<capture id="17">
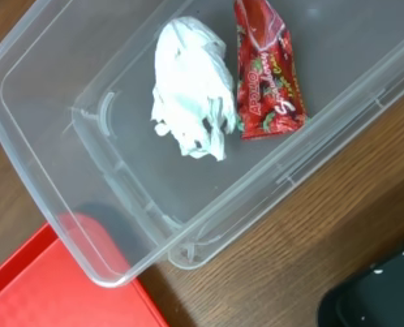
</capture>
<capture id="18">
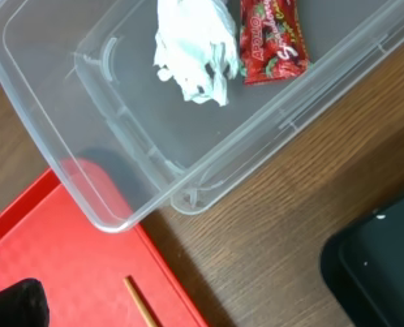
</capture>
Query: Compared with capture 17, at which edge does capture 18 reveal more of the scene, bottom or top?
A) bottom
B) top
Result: A) bottom
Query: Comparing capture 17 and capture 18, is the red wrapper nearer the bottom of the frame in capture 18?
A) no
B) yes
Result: A) no
